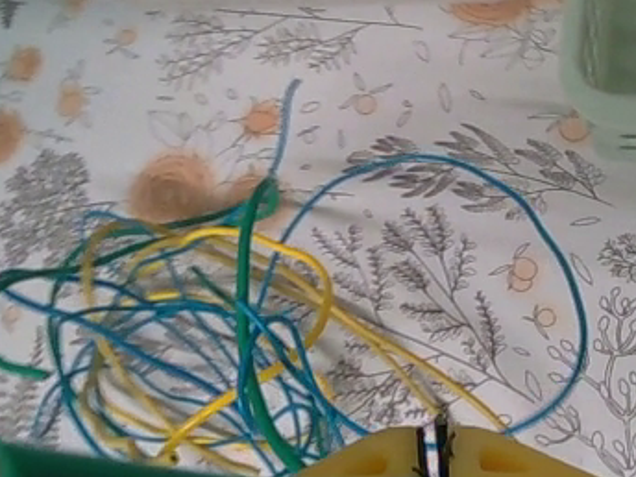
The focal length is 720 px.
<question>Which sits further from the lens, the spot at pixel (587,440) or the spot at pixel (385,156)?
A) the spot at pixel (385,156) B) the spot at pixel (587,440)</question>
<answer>A</answer>
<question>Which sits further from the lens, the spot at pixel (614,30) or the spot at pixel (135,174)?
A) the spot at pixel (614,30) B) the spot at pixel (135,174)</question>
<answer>B</answer>
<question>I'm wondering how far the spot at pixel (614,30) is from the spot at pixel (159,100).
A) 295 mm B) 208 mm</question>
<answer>B</answer>
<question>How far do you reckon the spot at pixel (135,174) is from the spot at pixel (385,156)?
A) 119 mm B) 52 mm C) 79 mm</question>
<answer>A</answer>
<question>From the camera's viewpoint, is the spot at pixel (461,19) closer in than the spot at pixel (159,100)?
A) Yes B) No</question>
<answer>A</answer>
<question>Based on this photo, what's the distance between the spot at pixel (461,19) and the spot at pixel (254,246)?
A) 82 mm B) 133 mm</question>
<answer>B</answer>
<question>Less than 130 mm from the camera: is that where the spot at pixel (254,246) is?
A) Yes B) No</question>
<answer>B</answer>
